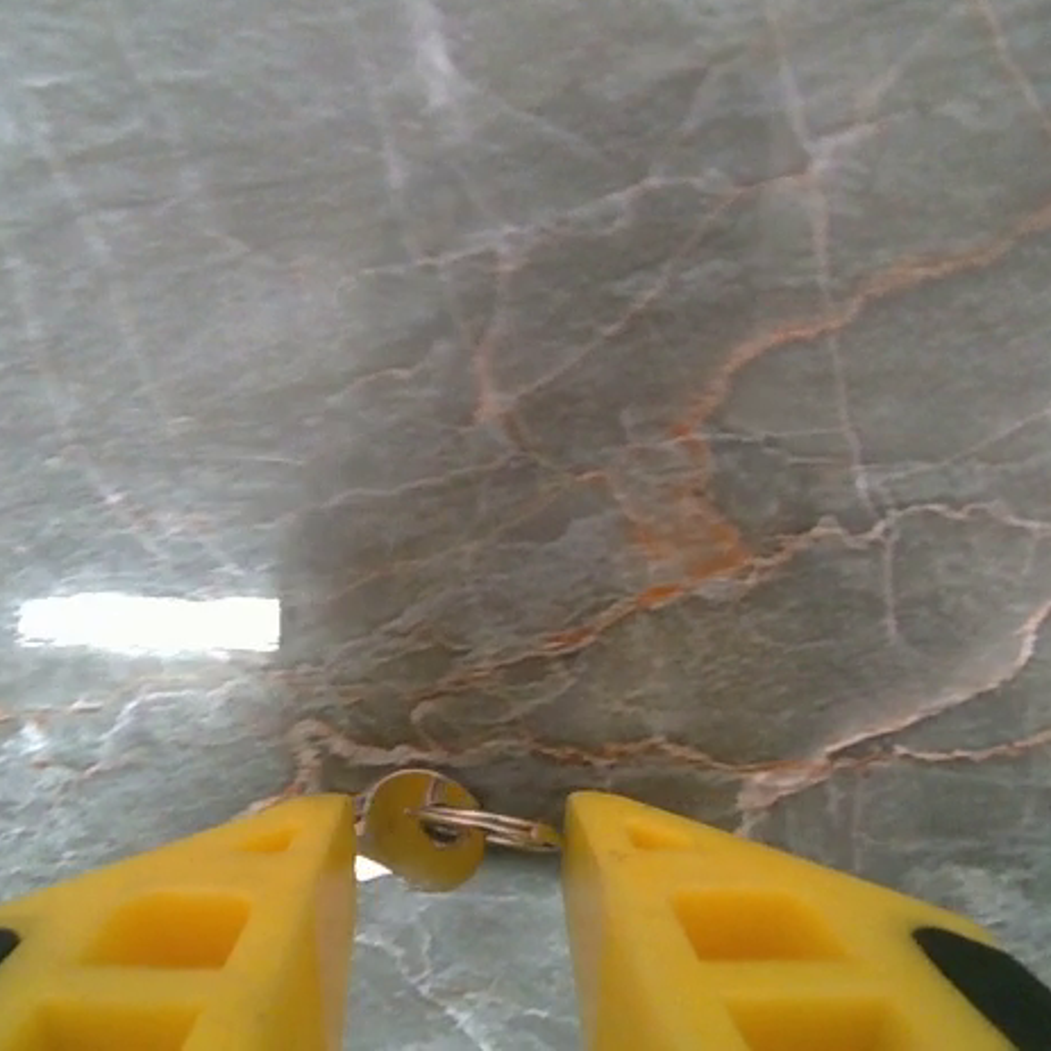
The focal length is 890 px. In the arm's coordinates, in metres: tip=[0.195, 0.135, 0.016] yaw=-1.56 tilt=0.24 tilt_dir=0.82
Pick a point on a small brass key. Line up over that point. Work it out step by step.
Small brass key: pixel (416, 834)
Spot straight below the gripper: (465, 811)
Gap right in the image: about -0.006 m
Gap up in the image: about -0.003 m
Image right, in the arm's axes = (cos(yaw), sin(yaw)) = (cos(-1.56), sin(-1.56)) = (0.011, -1.000)
Image up, in the arm's axes = (-sin(yaw), cos(yaw)) = (1.000, 0.011)
Move = gap right * image right + gap up * image up = -0.006 * (0.011, -1.000) + (-0.003) * (1.000, 0.011) = (-0.003, 0.006) m
Goal = tip + move = (0.195, 0.135) + (-0.003, 0.006) = (0.192, 0.141) m
Length of the move = sqrt((-0.003)^2 + 0.006^2) = 0.007 m
Lined up before the move (within 0.02 m)? 0.007 < 0.02, so yes
